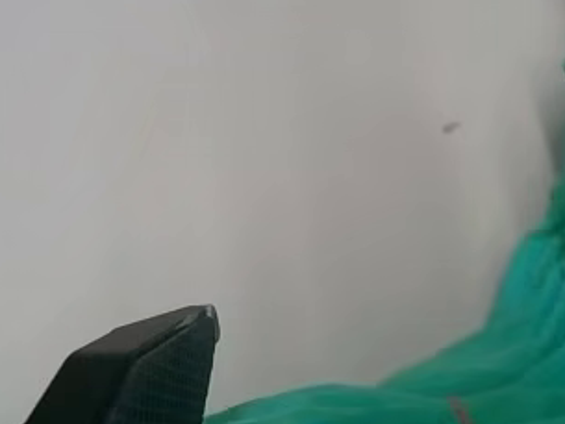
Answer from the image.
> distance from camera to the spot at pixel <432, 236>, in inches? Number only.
8.7
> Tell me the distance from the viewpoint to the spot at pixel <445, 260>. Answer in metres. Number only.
0.215
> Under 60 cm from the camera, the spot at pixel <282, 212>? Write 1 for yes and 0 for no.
1
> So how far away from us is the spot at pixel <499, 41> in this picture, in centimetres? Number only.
25.4
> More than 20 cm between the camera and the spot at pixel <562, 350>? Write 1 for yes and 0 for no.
0
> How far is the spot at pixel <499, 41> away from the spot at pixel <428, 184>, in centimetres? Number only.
6.3
